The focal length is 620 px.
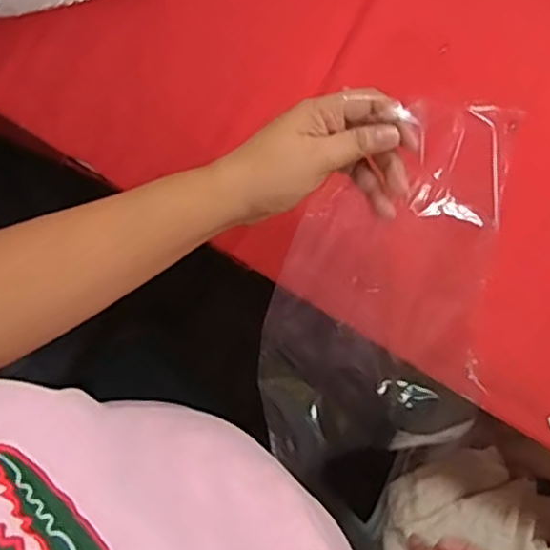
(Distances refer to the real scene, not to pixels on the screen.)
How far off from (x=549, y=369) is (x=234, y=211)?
14.11 inches

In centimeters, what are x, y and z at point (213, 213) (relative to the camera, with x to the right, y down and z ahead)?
(-4.1, -4.3, 41.8)

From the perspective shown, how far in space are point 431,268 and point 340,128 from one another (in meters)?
0.168

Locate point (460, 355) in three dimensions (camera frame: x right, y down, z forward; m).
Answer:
(0.176, 0.072, 0.595)

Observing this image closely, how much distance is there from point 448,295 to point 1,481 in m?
0.406

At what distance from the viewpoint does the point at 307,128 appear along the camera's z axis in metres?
0.416

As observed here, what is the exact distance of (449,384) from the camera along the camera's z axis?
0.597m

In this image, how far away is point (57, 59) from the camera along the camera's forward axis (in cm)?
60.7

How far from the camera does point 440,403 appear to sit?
60.4 centimetres

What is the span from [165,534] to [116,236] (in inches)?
7.30

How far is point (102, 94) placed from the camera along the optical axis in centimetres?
61.5

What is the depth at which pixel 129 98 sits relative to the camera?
24.25 inches

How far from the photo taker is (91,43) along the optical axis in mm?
604

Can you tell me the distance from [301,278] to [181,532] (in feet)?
0.849

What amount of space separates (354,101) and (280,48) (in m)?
0.226

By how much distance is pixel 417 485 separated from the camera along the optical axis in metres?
0.794

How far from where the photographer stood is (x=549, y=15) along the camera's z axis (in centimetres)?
58.8

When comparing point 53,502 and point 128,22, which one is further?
point 128,22

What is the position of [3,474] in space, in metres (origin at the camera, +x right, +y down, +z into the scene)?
(-0.103, 0.073, 0.259)
